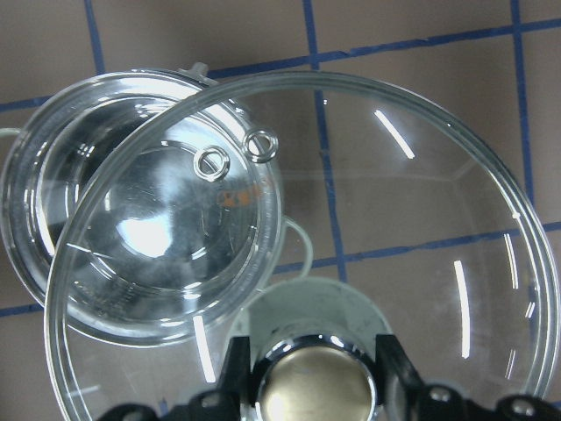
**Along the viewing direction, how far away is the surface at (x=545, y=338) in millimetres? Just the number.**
194

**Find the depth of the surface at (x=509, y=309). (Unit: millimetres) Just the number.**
499

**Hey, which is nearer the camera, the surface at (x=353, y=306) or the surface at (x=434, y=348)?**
surface at (x=353, y=306)

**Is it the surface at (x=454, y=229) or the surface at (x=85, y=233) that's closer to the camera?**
surface at (x=85, y=233)

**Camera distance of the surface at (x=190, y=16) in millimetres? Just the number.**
455

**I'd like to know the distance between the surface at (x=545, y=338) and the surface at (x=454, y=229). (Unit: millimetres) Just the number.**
306

